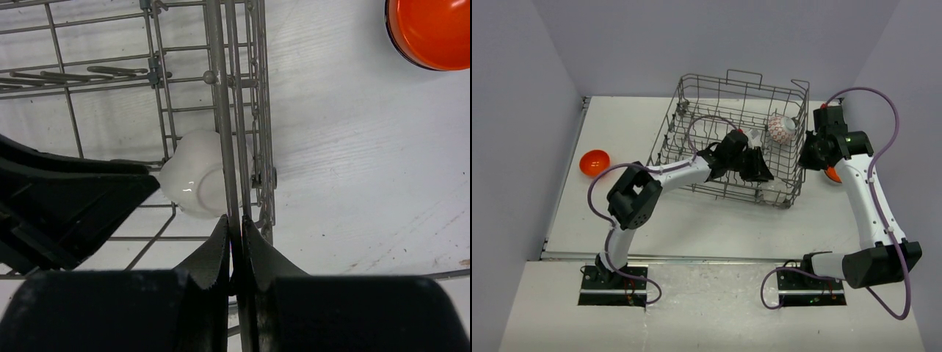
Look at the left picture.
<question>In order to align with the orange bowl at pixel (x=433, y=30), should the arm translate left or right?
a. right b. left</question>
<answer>a.</answer>
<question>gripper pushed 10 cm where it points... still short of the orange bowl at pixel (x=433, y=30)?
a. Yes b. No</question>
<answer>a.</answer>
